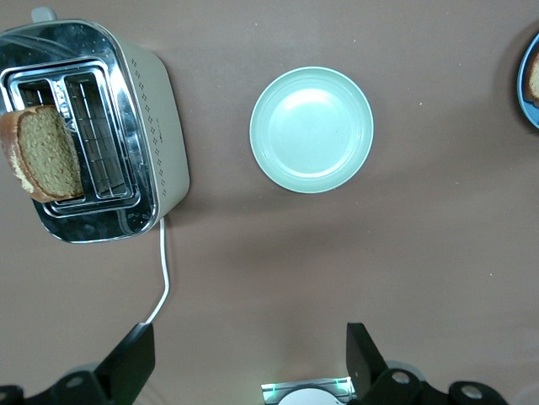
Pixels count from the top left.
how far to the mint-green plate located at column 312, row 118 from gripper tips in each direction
75 millimetres right, 172 millimetres up, 387 millimetres forward

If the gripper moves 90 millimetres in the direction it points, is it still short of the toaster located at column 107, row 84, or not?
yes

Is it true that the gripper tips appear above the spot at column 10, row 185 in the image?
no

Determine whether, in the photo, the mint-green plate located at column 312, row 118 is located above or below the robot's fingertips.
above

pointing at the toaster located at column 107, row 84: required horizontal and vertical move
171 millimetres left, 177 millimetres up

